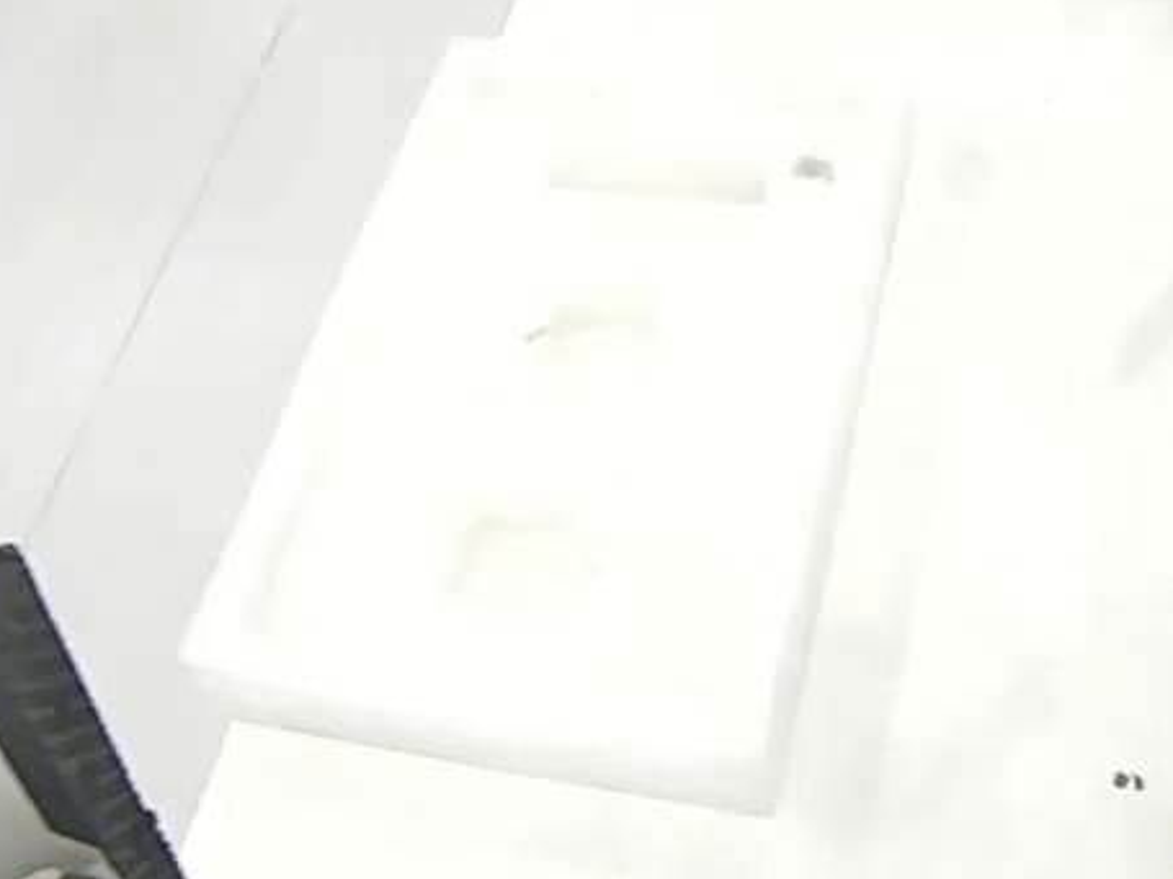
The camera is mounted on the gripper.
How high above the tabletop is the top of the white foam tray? 1.5 inches
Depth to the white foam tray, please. 16.9 inches
